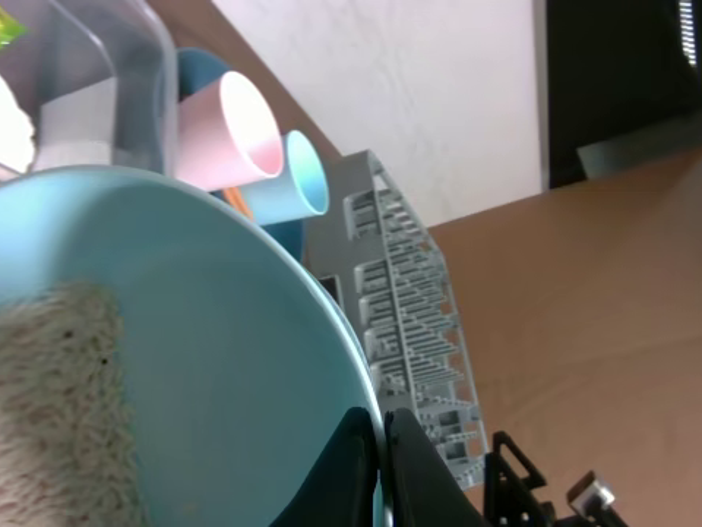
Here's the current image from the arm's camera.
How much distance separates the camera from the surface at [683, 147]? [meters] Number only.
1.034
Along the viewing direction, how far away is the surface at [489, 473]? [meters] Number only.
0.476
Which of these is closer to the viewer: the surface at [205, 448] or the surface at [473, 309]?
surface at [205, 448]
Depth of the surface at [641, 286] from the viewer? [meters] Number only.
0.999
